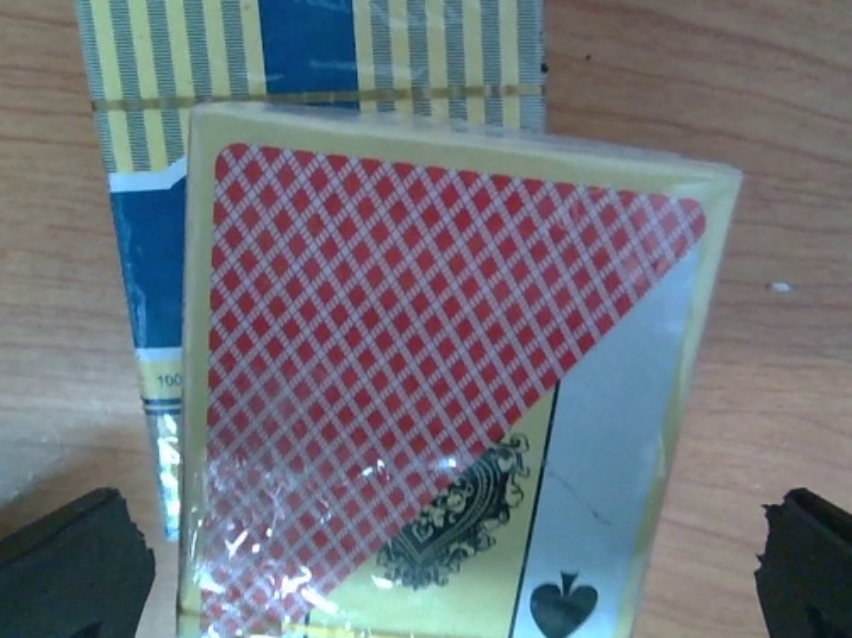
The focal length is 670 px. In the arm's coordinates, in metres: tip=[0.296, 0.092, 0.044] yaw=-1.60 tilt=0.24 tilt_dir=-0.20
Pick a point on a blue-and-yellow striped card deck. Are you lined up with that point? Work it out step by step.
Blue-and-yellow striped card deck: at (305, 55)
Going straight down, the gripper lands at: (450, 524)
Error right in the image ~ -0.020 m
Error up in the image ~ 0.066 m
Image right, in the arm's axes = (cos(yaw), sin(yaw)) = (cos(-1.60), sin(-1.60)) = (-0.029, -1.000)
Image up, in the arm's axes = (-sin(yaw), cos(yaw)) = (1.000, -0.029)
Move = error right * image right + error up * image up = -0.020 * (-0.029, -1.000) + 0.066 * (1.000, -0.029) = (0.067, 0.018) m
Goal = tip + move = (0.296, 0.092) + (0.067, 0.018) = (0.363, 0.110) m
Length of the move = sqrt(0.067**2 + 0.018**2) = 0.069 m
Lined up (within 0.02 m)? 0.069 >= 0.02, so no
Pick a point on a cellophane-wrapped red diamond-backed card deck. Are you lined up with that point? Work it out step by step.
Cellophane-wrapped red diamond-backed card deck: at (442, 393)
Going straight down, the gripper lands at: (450, 524)
Error right in the image ~ -0.001 m
Error up in the image ~ 0.024 m
Image right, in the arm's axes = (cos(yaw), sin(yaw)) = (cos(-1.60), sin(-1.60)) = (-0.029, -1.000)
Image up, in the arm's axes = (-sin(yaw), cos(yaw)) = (1.000, -0.029)
Move = error right * image right + error up * image up = -0.001 * (-0.029, -1.000) + 0.024 * (1.000, -0.029) = (0.024, 0.000) m
Goal = tip + move = (0.296, 0.092) + (0.024, 0.000) = (0.320, 0.092) m
Length of the move = sqrt(0.024**2 + 0.000**2) = 0.024 m
Lined up (within 0.02 m)? 0.024 >= 0.02, so no
